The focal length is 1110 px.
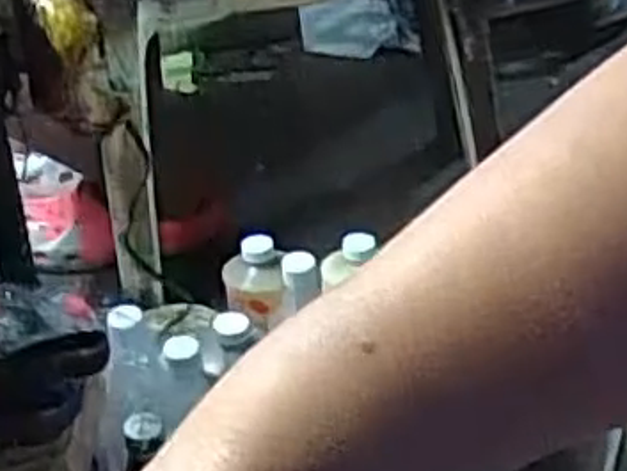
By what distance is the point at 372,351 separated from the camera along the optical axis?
0.909 feet

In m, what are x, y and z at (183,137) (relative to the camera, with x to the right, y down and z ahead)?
(-0.168, -0.127, 1.425)

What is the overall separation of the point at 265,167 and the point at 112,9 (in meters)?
0.472

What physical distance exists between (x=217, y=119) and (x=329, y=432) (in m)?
1.271

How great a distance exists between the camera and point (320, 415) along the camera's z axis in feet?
0.893

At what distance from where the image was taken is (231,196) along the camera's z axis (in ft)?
4.819

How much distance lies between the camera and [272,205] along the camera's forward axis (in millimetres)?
1469

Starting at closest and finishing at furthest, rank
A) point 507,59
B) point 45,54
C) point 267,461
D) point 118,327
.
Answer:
1. point 267,461
2. point 45,54
3. point 118,327
4. point 507,59

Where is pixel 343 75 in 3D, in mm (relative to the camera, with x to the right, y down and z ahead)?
(46, -245, 1700)

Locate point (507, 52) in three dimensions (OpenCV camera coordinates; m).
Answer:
(0.282, -0.268, 1.639)

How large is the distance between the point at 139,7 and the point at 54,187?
14.64 inches

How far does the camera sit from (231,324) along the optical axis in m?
0.946

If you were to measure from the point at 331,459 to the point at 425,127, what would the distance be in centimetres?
122.0

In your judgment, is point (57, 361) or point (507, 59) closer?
point (57, 361)

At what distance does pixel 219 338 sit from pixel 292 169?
0.572m

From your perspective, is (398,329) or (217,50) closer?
(398,329)

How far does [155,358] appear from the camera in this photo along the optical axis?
871 mm

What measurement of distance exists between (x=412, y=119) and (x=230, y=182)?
0.861ft

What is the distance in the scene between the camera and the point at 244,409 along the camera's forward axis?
0.274 m

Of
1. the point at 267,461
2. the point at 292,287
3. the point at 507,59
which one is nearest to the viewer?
the point at 267,461

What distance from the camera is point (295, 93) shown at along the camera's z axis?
65.62 inches

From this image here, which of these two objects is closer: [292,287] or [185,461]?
[185,461]

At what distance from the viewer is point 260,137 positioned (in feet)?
4.994
